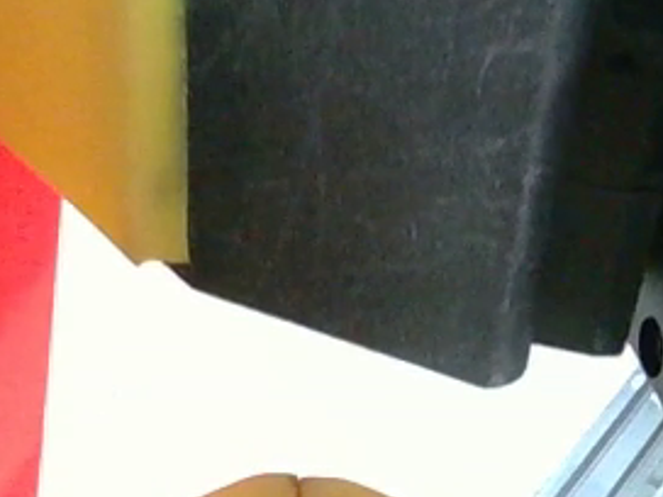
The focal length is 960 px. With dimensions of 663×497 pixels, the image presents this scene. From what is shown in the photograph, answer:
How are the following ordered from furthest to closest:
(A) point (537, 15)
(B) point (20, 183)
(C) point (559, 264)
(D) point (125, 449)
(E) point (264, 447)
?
1. (E) point (264, 447)
2. (D) point (125, 449)
3. (B) point (20, 183)
4. (C) point (559, 264)
5. (A) point (537, 15)

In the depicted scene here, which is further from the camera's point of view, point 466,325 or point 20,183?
point 20,183

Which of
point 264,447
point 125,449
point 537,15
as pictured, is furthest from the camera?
point 264,447

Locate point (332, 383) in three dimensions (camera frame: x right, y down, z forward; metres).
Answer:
(0.000, 0.024, 0.178)

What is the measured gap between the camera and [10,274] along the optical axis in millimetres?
118

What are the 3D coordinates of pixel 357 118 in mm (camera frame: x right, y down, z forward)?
(2, -11, 78)

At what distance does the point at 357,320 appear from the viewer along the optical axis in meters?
0.09

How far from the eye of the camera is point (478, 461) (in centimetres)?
23.4

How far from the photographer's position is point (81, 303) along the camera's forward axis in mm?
129

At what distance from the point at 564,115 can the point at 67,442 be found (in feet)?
0.29

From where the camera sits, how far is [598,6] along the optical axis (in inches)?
3.07

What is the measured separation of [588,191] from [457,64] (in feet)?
0.07

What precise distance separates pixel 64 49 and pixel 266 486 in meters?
0.04

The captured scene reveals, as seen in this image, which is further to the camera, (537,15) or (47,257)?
(47,257)

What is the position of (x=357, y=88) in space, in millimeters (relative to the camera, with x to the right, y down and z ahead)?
(2, -13, 77)

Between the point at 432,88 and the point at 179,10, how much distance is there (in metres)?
0.02

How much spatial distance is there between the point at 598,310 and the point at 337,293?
0.03m

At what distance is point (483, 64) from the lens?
7.5cm

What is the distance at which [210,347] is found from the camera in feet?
0.49

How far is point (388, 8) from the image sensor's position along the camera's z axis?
0.07m

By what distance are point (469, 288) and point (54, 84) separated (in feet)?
0.14

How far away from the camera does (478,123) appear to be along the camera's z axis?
0.257 ft

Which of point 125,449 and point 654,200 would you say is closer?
point 654,200
